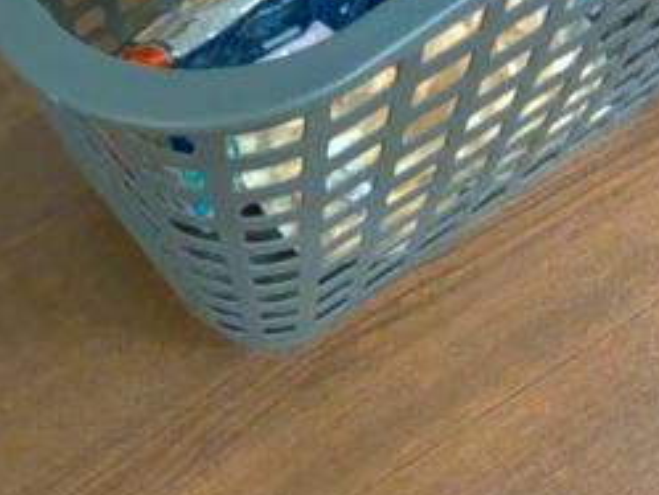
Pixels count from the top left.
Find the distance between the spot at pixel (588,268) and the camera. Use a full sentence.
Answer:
In this image, the depth of the spot at pixel (588,268) is roughly 51.6 cm.
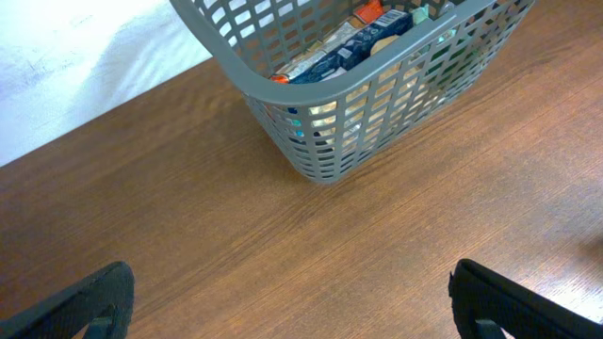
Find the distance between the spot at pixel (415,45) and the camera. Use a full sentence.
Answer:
In this image, the depth of the spot at pixel (415,45) is roughly 23.8 cm.
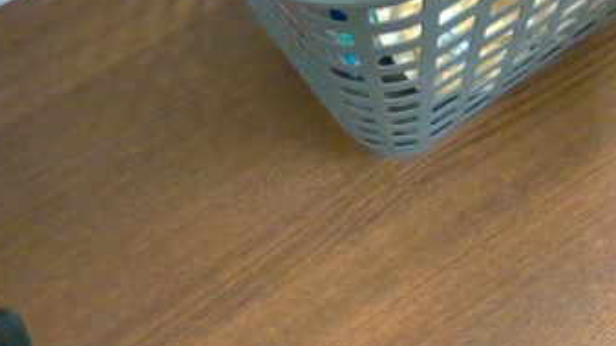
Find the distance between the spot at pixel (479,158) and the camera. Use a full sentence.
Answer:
In this image, the depth of the spot at pixel (479,158) is roughly 47.2 cm.
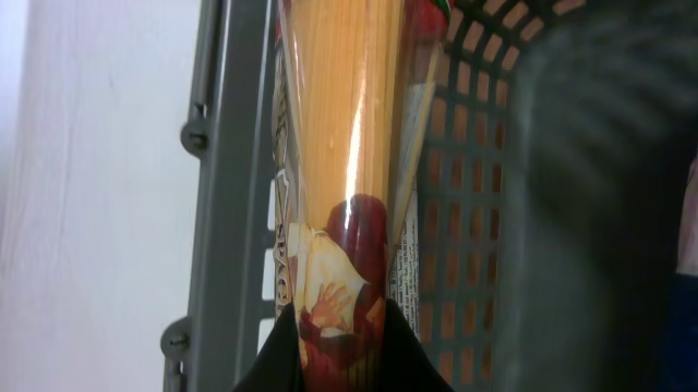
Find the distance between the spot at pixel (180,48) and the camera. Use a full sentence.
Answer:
In this image, the depth of the spot at pixel (180,48) is roughly 29.7 cm.
